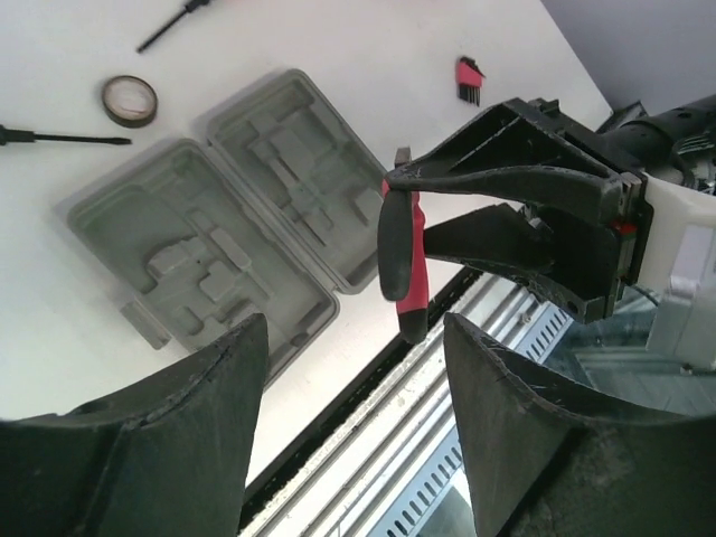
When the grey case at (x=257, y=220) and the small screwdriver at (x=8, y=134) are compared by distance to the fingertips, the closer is the grey case.
